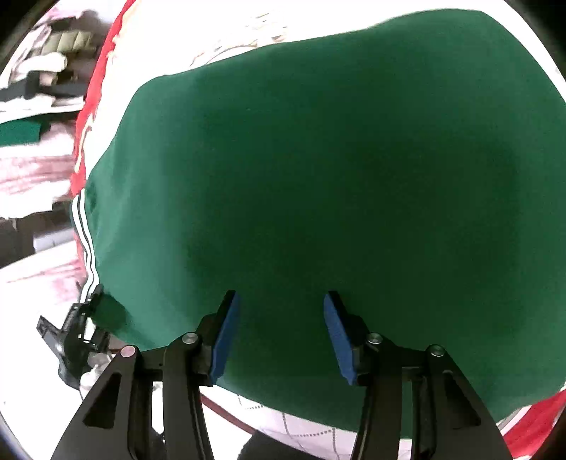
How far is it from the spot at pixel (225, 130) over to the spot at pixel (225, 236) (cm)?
7.5 cm
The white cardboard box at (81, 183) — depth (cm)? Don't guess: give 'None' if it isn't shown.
None
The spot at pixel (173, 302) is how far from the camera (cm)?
15.0 cm
